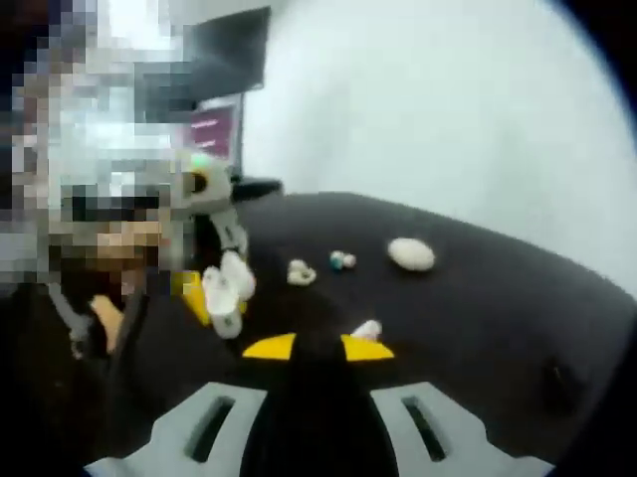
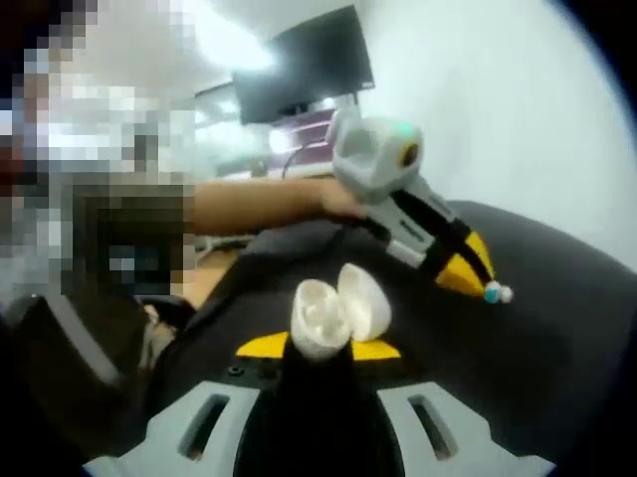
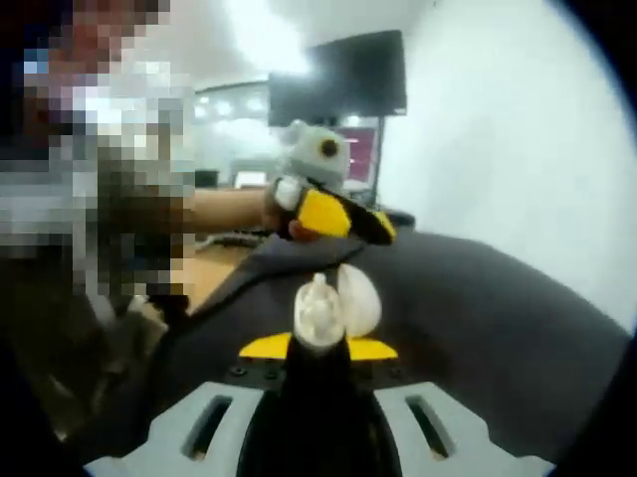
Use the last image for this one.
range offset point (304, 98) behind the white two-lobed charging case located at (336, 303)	63 cm.
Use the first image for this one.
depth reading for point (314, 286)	21 cm.
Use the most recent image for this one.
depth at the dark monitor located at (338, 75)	62 cm.
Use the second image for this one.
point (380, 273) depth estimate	21 cm.
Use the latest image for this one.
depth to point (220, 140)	239 cm.
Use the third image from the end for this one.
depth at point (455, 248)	29 cm.
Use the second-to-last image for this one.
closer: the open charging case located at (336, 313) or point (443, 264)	The open charging case located at (336, 313).
